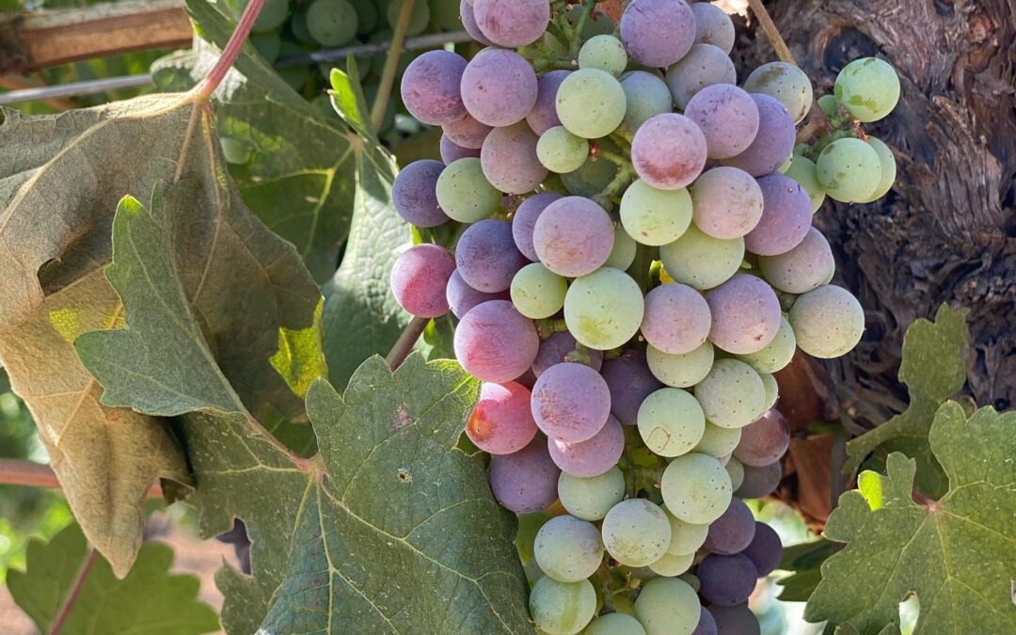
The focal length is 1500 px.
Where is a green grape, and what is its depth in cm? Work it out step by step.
Location: (702, 258)
Opposite edges: (660, 259), (744, 257)
Size in pixels = √((744 - 660)² + (259 - 257)²) = 84 px
Actual size ≈ 1.3 cm
Depth = focal length × actual size / size in pixels = 1500 × 1.3 / 84 = 23.2 cm
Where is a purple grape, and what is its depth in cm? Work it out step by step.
Location: (496, 341)
Opposite edges: (455, 330), (535, 353)
Size in pixels = √((535 - 455)² + (353 - 330)²) = 83 px
Actual size ≈ 1.3 cm
Depth = focal length × actual size / size in pixels = 1500 × 1.3 / 83 = 23.5 cm
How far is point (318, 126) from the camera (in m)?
0.341
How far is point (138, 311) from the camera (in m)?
0.259
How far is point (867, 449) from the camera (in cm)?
29.6
